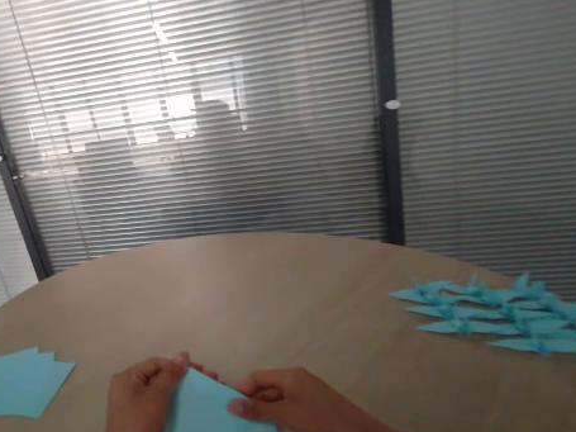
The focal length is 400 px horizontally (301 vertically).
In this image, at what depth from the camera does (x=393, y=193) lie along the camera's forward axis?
51.65 inches

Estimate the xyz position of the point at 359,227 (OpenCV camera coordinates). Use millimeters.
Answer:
(187, 42, 1360)

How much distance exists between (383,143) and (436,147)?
0.458ft

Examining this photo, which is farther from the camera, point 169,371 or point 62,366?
point 62,366

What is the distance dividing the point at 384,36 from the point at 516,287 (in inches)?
32.82

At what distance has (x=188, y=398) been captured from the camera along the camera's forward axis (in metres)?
0.391

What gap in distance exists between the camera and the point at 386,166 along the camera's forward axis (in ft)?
4.172

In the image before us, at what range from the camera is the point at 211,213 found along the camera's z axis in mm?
1308

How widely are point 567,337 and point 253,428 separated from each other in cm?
40.3

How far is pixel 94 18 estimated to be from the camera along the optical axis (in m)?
0.939

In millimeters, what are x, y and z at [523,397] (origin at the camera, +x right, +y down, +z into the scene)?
(209, 232, 524)

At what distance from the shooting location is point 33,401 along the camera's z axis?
42.7 centimetres

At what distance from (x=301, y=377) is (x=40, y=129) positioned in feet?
3.719

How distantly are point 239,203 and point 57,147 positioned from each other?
63.0 cm

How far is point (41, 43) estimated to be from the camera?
3.064 ft

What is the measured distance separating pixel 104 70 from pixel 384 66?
0.736 meters

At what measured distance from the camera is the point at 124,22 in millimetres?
960

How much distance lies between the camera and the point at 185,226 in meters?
1.251

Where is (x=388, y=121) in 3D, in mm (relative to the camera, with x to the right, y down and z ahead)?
(244, -332, 1212)
